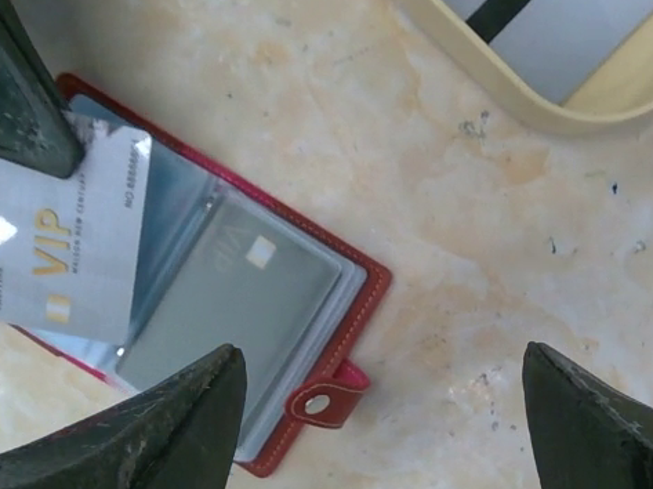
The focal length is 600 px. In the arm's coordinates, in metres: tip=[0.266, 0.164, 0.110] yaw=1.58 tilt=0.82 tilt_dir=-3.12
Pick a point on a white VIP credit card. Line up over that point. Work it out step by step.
White VIP credit card: pixel (64, 224)
Going straight down, the gripper lands at: (389, 311)
Offset right in the image ≈ -0.115 m
Offset up in the image ≈ 0.034 m
Image right, in the arm's axes = (cos(yaw), sin(yaw)) = (cos(1.58), sin(1.58)) = (-0.009, 1.000)
Image up, in the arm's axes = (-sin(yaw), cos(yaw)) = (-1.000, -0.009)
Move = offset right × image right + offset up × image up = -0.115 × (-0.009, 1.000) + 0.034 × (-1.000, -0.009) = (-0.033, -0.115) m
Goal = tip + move = (0.266, 0.164) + (-0.033, -0.115) = (0.233, 0.049) m
Length of the move = √((-0.033)² + (-0.115)²) = 0.120 m
Already lined up (within 0.02 m)? 0.120 ≥ 0.02, so no
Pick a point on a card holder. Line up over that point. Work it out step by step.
Card holder: pixel (206, 194)
Going straight down, the gripper lands at: (389, 311)
Offset right in the image ≈ -0.072 m
Offset up in the image ≈ 0.048 m
Image right, in the arm's axes = (cos(yaw), sin(yaw)) = (cos(1.58), sin(1.58)) = (-0.009, 1.000)
Image up, in the arm's axes = (-sin(yaw), cos(yaw)) = (-1.000, -0.009)
Move = offset right × image right + offset up × image up = -0.072 × (-0.009, 1.000) + 0.048 × (-1.000, -0.009) = (-0.047, -0.072) m
Goal = tip + move = (0.266, 0.164) + (-0.047, -0.072) = (0.219, 0.092) m
Length of the move = √((-0.047)² + (-0.072)²) = 0.086 m
Already lined up (within 0.02 m)? 0.086 ≥ 0.02, so no
